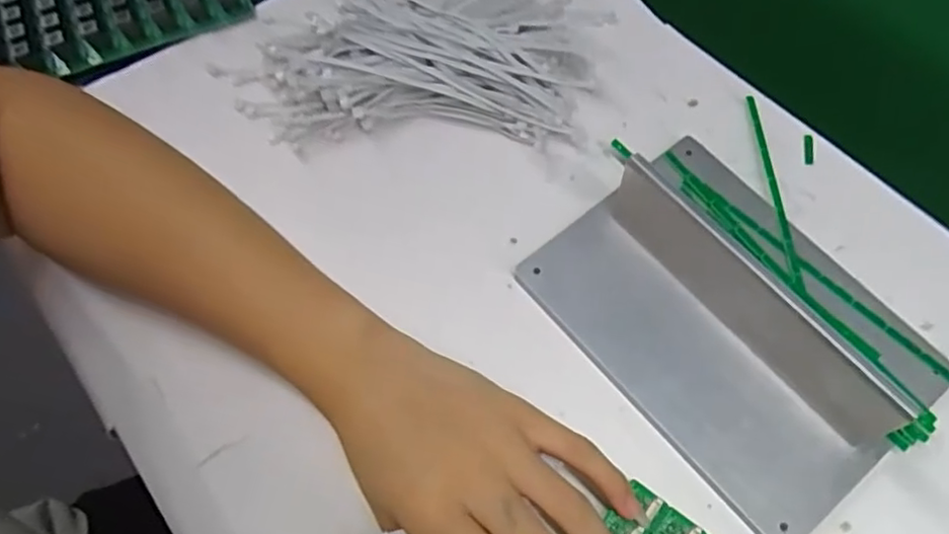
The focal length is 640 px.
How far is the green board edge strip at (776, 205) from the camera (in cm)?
36.8
